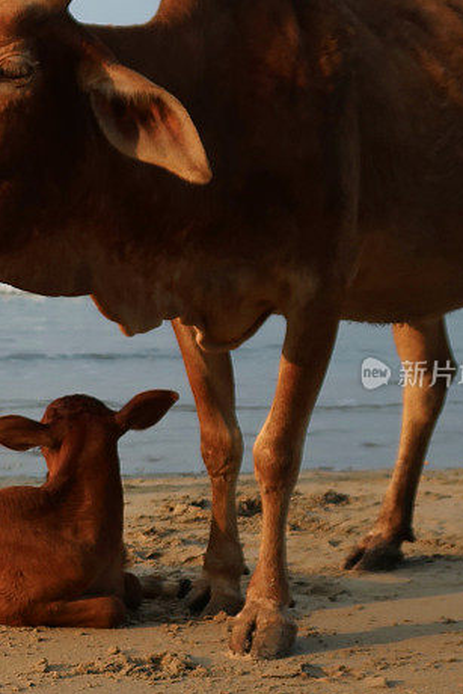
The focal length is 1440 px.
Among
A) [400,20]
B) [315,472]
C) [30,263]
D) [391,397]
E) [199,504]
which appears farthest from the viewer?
[391,397]

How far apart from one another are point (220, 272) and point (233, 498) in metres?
1.06

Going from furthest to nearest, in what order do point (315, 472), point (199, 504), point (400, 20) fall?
1. point (315, 472)
2. point (199, 504)
3. point (400, 20)

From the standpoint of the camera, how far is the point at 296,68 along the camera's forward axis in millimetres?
4683

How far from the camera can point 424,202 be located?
5.21 meters

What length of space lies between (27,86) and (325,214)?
3.61 feet

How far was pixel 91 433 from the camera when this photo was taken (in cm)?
487

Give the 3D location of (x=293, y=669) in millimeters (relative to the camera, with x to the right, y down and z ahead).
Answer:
(187, 975, 4360)

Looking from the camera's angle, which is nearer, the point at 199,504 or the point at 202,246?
the point at 202,246

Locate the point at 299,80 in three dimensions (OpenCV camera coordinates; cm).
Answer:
(22, -86, 467)

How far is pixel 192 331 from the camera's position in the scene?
5.13m

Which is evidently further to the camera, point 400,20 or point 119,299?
point 400,20

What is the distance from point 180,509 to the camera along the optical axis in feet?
22.5

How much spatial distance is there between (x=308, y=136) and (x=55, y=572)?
1.62 metres

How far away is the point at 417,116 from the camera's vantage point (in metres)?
5.18

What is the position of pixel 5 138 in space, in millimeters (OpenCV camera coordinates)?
(-632, -584, 4032)

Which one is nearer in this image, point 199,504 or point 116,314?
point 116,314

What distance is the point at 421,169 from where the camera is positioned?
517 centimetres

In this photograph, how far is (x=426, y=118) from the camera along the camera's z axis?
5221 mm

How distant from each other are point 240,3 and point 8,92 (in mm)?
1046

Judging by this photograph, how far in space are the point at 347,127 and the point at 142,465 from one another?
4.31m

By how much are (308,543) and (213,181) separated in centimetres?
239

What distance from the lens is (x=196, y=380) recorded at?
5255 millimetres
